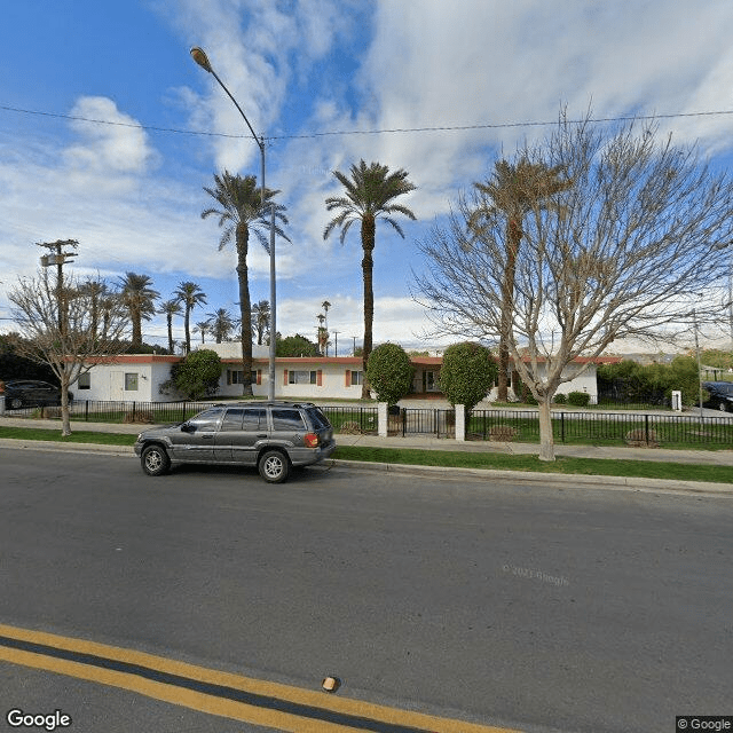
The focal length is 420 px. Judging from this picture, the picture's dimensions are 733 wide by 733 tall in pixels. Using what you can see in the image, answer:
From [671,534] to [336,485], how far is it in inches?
224

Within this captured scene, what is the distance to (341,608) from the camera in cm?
380

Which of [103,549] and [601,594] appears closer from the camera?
[601,594]

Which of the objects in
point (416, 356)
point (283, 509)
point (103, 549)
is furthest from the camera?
point (416, 356)

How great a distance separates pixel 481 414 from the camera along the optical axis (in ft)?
70.0

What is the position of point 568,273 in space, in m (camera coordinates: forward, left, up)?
(9.84, -4.70, 2.17)

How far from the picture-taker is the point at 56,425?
60.2ft

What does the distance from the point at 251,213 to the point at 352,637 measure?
30191 millimetres

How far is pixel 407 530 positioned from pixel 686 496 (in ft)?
19.9

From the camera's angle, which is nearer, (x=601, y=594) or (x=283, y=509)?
(x=601, y=594)

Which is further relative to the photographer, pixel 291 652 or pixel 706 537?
pixel 706 537

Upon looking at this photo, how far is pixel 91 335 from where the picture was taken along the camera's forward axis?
1502 cm

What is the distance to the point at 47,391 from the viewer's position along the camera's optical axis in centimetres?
2573

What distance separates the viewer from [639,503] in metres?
7.61

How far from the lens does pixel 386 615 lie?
3699mm

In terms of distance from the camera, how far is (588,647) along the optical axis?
3.27m

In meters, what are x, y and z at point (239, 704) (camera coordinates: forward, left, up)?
(2.66, 0.80, -2.13)

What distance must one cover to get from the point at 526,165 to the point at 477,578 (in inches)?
380

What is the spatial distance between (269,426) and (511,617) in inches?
249

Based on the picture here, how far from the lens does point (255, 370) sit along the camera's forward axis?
110 ft

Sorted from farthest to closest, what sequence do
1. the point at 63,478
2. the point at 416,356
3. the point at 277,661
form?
the point at 416,356
the point at 63,478
the point at 277,661

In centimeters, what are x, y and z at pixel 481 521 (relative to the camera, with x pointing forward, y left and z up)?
(638, -173, -234)

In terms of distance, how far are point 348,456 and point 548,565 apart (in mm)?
7011
